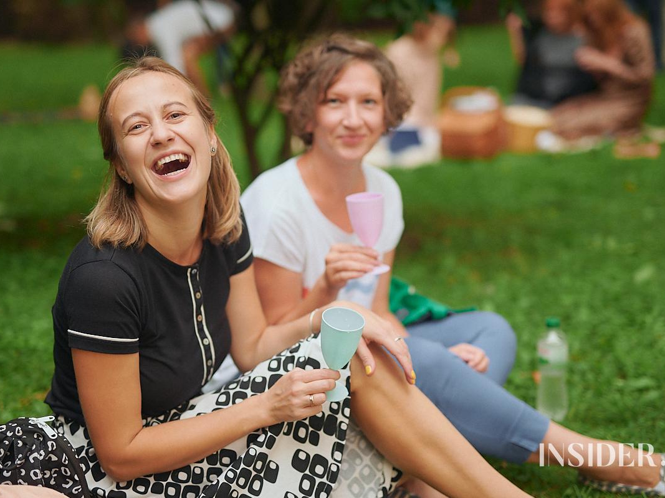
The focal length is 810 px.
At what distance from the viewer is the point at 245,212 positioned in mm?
2971

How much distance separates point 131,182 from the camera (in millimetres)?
2188

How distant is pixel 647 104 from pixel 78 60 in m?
12.3

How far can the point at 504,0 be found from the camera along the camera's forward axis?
420 centimetres

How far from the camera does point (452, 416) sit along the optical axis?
2.58 m

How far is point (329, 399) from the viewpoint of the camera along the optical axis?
218 cm

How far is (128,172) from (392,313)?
1.36 metres

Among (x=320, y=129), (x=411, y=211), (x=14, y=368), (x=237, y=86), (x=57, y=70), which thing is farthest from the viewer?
(x=57, y=70)

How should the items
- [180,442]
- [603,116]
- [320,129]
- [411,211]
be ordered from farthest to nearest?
[603,116] > [411,211] > [320,129] > [180,442]

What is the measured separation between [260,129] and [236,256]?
113 inches

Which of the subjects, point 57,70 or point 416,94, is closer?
point 416,94

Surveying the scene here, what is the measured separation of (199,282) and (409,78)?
6.43 m

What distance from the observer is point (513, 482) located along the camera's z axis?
282cm

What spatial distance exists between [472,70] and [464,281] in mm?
9859

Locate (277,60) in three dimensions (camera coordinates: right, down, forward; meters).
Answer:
(-0.34, -1.16, 4.96)

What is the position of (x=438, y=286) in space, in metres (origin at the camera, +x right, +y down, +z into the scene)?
(0.63, 0.22, 4.77)

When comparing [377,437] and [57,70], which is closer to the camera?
[377,437]

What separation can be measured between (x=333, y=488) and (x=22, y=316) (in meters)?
2.56

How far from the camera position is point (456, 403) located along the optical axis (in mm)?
2564

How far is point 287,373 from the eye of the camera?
2190 mm

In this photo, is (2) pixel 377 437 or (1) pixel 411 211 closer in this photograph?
(2) pixel 377 437

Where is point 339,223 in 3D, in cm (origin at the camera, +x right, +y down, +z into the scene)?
(3, -10, 298)

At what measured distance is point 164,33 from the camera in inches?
423
